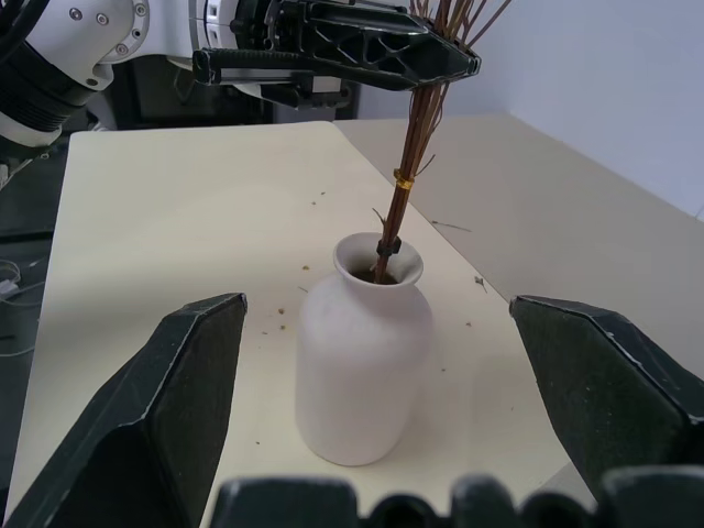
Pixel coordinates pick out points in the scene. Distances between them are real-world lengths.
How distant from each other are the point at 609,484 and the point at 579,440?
31 millimetres

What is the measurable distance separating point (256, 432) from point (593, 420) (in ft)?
0.82

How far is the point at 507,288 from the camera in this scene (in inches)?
17.34

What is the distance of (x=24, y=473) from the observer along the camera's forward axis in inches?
9.81

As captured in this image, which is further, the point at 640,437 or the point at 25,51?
the point at 25,51

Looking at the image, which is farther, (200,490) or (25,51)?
(25,51)

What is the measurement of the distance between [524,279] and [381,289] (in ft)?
0.97

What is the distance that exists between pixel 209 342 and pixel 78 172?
56.4cm

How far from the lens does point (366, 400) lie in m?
0.24

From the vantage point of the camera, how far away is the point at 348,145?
0.68 metres

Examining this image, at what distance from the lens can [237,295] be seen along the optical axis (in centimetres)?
9.6

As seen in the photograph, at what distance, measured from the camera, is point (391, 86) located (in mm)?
164

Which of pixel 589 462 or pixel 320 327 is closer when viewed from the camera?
pixel 589 462

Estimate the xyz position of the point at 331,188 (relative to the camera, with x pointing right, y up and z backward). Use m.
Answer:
(-0.019, 0.097, -0.565)

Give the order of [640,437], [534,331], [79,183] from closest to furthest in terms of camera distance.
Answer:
[640,437], [534,331], [79,183]

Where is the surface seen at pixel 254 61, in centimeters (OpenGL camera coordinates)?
(-3.5, 7.7, -16.5)

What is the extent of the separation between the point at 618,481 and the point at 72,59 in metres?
0.28

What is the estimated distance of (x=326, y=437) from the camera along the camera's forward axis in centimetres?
26.3

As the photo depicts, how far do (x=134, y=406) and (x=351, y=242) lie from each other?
18.3 cm

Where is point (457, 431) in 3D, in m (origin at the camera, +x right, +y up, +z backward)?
(0.077, -0.118, -0.303)

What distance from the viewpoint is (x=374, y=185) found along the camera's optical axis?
1.929 feet

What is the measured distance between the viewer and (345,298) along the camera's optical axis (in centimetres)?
22.2

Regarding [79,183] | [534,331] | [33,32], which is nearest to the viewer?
[534,331]
